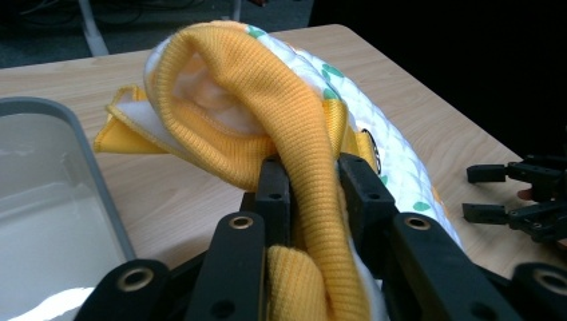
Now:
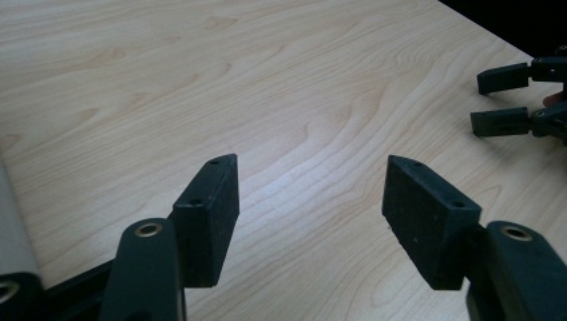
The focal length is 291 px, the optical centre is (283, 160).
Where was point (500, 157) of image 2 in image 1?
[485, 239]
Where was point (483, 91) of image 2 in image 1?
[471, 180]
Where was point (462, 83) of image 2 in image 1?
[454, 172]
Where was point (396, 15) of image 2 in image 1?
[401, 106]
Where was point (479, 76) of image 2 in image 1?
[468, 170]
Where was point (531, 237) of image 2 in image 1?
on the gripper
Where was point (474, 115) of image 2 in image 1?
[464, 205]
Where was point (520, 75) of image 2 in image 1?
[499, 173]
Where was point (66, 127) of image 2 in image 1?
[154, 205]
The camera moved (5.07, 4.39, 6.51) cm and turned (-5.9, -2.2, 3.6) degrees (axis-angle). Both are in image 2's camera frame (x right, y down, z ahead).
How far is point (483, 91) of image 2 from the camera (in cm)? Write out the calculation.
Match in image 1: (471, 180)
Lens distortion: small
With the camera's turn undone = (471, 180) rotated by (5.9, 2.2, -3.6) degrees = (487, 138)
Disparity in y = 138 - 91 = 47 px
Pixels from centre = 138 - 160 = -22 px
Depth = (focal length · move down - pixels from centre · move ahead) / disparity = (291 · 4.39 - (-22) · 6.51) / 47 = (1277.49 - (-143.22)) / 47 = 1420.71 / 47 = 30.2 cm
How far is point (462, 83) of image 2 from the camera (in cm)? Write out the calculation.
Match in image 1: (454, 172)
Lens distortion: small
With the camera's turn undone = (454, 172) rotated by (5.9, 2.2, -3.6) degrees = (469, 131)
Disparity in y = 131 - 83 = 48 px
Pixels from centre = 131 - 160 = -29 px
Depth = (focal length · move down - pixels from centre · move ahead) / disparity = (291 · 4.39 - (-29) · 6.51) / 48 = (1277.49 - (-188.79)) / 48 = 1466.28 / 48 = 30.5 cm
